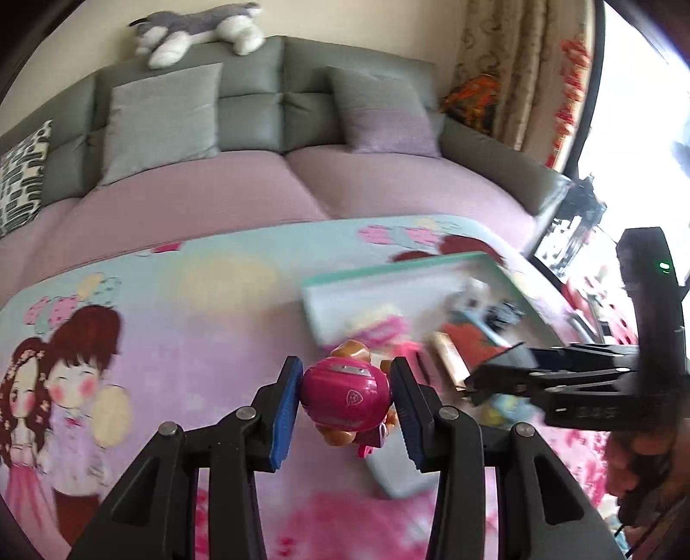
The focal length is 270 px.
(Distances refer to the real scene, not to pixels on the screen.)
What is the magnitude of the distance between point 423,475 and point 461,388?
0.088 m

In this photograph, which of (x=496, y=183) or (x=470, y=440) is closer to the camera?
(x=470, y=440)

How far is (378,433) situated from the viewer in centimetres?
11.6

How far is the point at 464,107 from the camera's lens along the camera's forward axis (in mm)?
1036

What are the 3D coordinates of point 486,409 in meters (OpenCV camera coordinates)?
(0.141, 0.111, 0.218)

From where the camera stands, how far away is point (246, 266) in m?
0.325

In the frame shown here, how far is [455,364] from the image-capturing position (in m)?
0.237

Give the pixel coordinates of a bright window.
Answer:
(638, 107)

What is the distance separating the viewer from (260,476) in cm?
16.7

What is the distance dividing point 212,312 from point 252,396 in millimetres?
107

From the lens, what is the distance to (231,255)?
13.28 inches

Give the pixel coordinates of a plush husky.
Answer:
(199, 30)

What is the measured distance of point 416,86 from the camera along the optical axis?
908 millimetres

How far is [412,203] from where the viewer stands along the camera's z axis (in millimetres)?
554

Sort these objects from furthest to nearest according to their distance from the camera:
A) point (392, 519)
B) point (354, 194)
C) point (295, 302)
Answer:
point (354, 194) > point (295, 302) > point (392, 519)

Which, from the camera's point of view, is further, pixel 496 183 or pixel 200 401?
pixel 496 183

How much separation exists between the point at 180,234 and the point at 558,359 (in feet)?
1.698

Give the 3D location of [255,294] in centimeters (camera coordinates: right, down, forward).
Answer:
(-10.2, -0.3, 29.5)

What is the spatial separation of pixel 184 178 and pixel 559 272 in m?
1.960

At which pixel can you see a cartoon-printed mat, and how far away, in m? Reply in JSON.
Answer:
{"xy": [151, 323], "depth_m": 0.239}
